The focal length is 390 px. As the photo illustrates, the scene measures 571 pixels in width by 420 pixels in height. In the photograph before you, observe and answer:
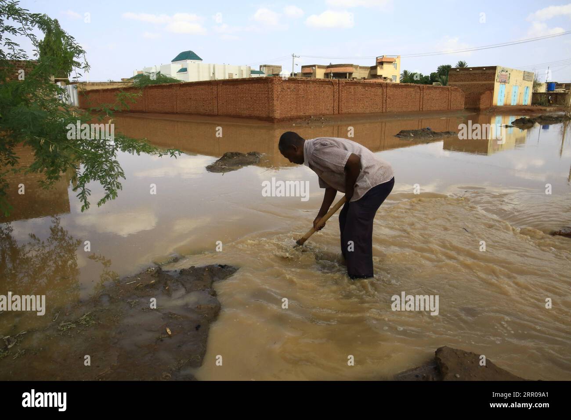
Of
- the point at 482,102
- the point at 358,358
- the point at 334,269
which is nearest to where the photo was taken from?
the point at 358,358

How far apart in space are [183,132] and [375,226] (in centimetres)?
1318

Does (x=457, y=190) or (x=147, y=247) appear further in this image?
(x=457, y=190)

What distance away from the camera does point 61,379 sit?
7.72 ft

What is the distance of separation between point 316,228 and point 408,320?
123cm

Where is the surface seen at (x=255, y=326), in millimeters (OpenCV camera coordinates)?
(-227, 878, 2943)

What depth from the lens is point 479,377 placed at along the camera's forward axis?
2.21 metres

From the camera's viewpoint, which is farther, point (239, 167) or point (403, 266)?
point (239, 167)

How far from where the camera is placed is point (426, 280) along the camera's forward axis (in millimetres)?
3766

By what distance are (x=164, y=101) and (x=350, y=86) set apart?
1236cm

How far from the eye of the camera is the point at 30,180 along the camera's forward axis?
7.37 metres

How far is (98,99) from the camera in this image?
31984 millimetres

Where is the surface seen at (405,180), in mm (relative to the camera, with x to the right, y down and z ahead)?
(2500, -617, 8133)

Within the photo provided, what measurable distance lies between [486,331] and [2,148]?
16.1 feet

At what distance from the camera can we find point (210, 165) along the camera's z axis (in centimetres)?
923

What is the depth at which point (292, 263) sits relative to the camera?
4.11 meters

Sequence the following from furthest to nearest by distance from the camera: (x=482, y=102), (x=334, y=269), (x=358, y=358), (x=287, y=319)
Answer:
(x=482, y=102), (x=334, y=269), (x=287, y=319), (x=358, y=358)

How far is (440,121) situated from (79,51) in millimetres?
24750

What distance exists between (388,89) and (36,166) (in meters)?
25.6

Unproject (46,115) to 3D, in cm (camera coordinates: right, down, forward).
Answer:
(-220, -87, 360)

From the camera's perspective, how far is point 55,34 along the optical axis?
4641mm

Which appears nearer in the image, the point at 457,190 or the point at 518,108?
the point at 457,190

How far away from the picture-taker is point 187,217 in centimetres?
552
